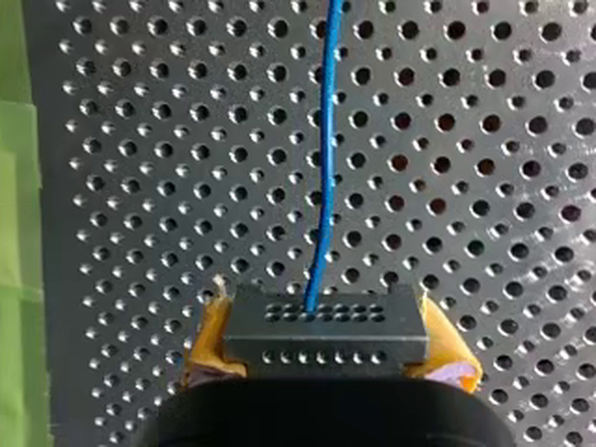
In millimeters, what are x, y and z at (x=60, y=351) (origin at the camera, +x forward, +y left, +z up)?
(341, 143, -77)

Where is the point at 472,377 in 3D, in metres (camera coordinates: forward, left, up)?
(0.114, -0.036, -0.032)

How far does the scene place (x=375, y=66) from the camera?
0.26 meters

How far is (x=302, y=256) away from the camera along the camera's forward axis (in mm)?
292

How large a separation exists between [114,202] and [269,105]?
0.10 meters

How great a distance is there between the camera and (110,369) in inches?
13.29

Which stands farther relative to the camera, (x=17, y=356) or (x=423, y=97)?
(x=17, y=356)

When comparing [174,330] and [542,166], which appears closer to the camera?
[542,166]

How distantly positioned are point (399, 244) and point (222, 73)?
0.399ft

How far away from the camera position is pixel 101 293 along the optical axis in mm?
325

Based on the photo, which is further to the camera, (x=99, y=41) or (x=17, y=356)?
(x=17, y=356)

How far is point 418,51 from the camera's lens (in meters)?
0.26

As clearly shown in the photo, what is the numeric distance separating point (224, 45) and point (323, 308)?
190 mm

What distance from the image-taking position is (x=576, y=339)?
0.892 ft

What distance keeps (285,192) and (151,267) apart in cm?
8.9

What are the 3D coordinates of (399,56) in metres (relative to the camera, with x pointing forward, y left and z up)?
(0.257, -0.046, 0.076)

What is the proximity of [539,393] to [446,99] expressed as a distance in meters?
0.16

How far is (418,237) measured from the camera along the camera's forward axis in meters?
0.28

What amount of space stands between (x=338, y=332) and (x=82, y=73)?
23.8 centimetres

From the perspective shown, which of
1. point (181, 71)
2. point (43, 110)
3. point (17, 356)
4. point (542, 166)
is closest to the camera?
point (542, 166)

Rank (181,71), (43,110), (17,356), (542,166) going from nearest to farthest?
(542,166), (181,71), (43,110), (17,356)

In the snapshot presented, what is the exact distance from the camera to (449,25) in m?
0.25

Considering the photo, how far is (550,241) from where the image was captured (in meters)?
0.26
